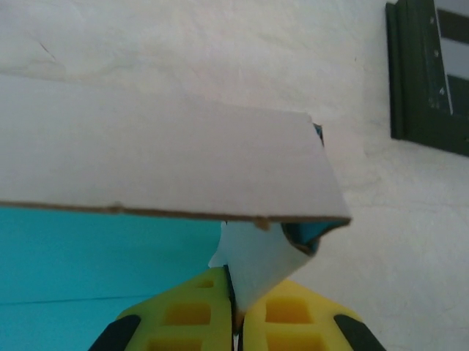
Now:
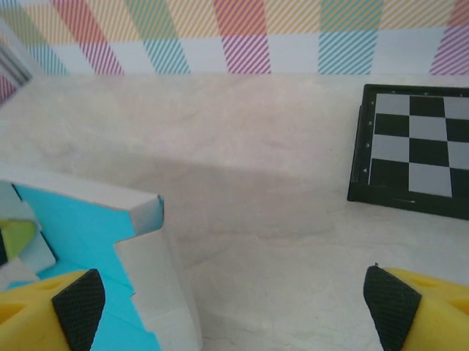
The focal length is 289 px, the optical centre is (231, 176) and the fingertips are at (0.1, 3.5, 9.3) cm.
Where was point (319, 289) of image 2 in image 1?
[376, 281]
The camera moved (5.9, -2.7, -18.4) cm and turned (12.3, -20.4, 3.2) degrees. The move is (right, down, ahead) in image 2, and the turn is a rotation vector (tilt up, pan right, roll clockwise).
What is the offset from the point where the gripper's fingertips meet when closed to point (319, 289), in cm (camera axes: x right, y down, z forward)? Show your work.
Same point in image 1: (376, 281)
Lens distortion: small
With the camera's turn undone = (376, 281) rotated by (-12.3, 20.4, -3.2) degrees = (590, 396)
Disparity in x = 590 - 319 = 271 px
Pixels from centre = 590 - 231 = 359 px
Depth = (focal length * move right - pixels from centre * move ahead) / disparity = (289 * 5.9 - 359 * (-18.4)) / 271 = (1705.1 - (-6605.6)) / 271 = 8310.7 / 271 = 30.7 cm
Right of the camera ≈ 9.5 cm
Down from the camera ≈ 12.1 cm
From the fingertips = (right, down, depth) - fingertips = (9.5, 12.1, 30.7) - (0.1, 3.5, 9.3) = (9.4, 8.6, 21.4) cm
Is that point where the fingertips would close? no
